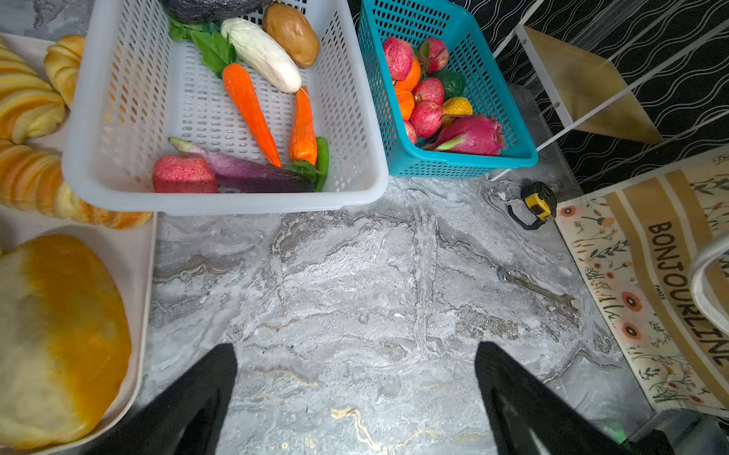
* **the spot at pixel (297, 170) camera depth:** 324 mm
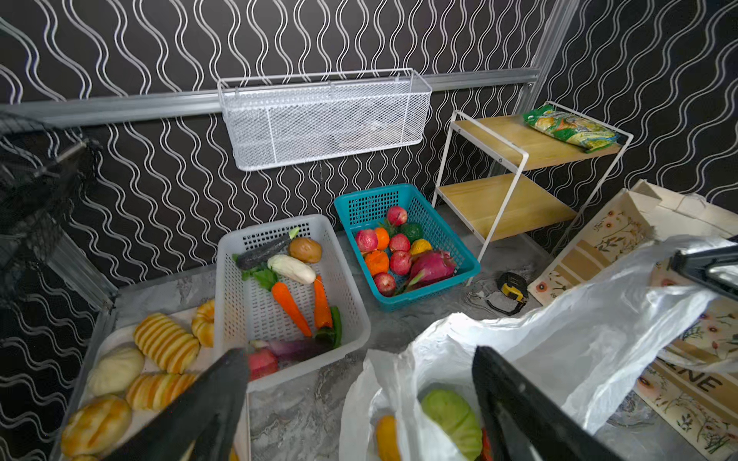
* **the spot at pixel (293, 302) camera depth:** 579 mm
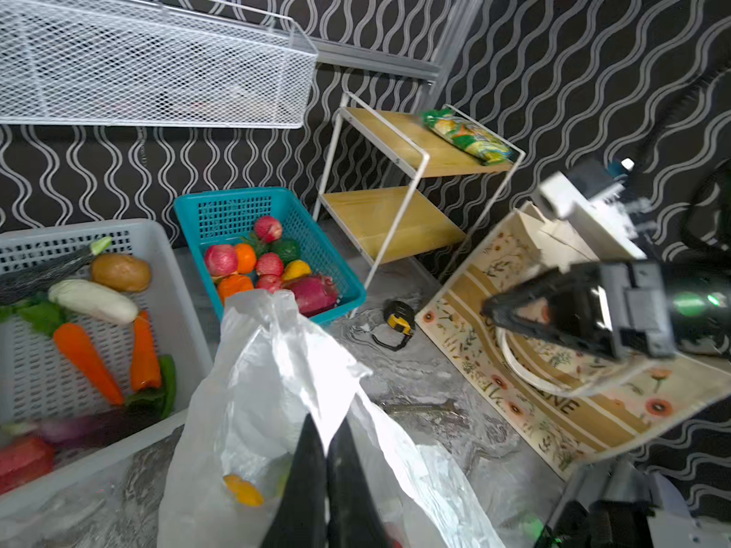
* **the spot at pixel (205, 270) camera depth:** 468 mm
